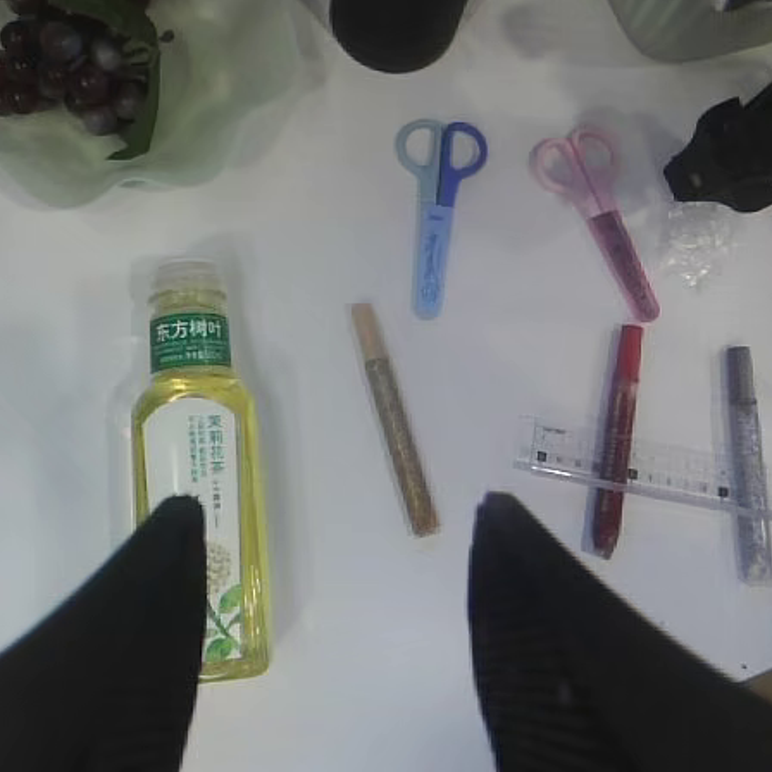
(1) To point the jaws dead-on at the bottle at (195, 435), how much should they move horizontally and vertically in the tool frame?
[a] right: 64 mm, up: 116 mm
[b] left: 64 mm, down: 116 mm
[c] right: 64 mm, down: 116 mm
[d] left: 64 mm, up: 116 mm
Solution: [b]
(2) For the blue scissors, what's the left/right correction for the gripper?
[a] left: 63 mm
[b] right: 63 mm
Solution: [b]
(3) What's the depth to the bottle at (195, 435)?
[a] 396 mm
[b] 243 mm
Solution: [a]
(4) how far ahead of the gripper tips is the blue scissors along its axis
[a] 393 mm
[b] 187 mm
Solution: [a]
